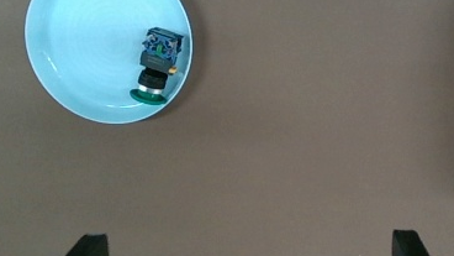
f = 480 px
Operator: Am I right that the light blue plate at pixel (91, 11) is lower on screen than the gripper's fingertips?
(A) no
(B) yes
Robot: (A) no
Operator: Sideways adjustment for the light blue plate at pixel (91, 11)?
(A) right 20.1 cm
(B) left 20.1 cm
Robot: (B) left 20.1 cm
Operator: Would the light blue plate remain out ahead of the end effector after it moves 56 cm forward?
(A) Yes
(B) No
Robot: (B) No
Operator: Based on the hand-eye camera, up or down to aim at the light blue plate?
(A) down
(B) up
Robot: (B) up
